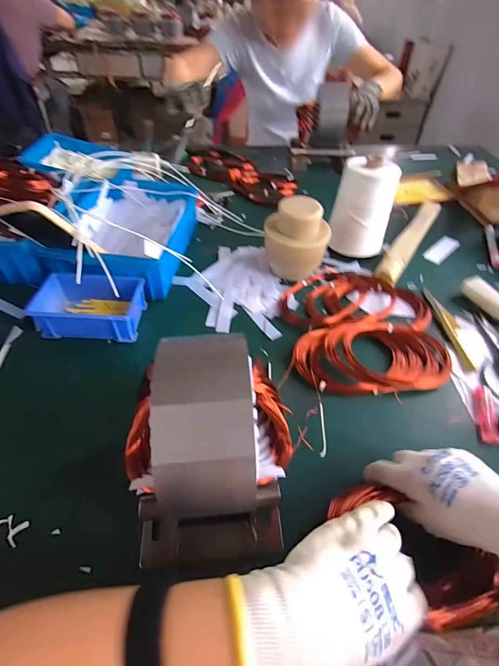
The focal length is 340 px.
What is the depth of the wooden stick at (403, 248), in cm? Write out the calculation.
Edges: (432, 202), (384, 280)
Real size ≈ 19.0 cm
Apparent size = sqrt((432 - 384)^2 + (280 - 202)^2) = 92 px
Distance = focal length * real size / apparent size = 340 * 19.0 / 92 = 70.2 cm
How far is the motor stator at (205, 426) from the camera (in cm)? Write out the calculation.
Edges: (205, 334), (205, 517)
Real size ≈ 15.7 cm
Apparent size = 517 - 334 = 183 px
Distance = focal length * real size / apparent size = 340 * 15.7 / 183 = 29.2 cm
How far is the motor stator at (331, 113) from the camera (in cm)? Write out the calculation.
Edges: (328, 79), (327, 148)
Real size ≈ 19.1 cm
Apparent size = sqrt((328 - 327)^2 + (148 - 79)^2) = 69 px
Distance = focal length * real size / apparent size = 340 * 19.1 / 69 = 94.1 cm
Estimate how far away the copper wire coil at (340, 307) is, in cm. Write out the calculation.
Edges: (278, 309), (430, 310)
Real size ≈ 26.4 cm
Apparent size = sqrt((430 - 278)^2 + (310 - 309)^2) = 152 px
Distance = focal length * real size / apparent size = 340 * 26.4 / 152 = 59.1 cm
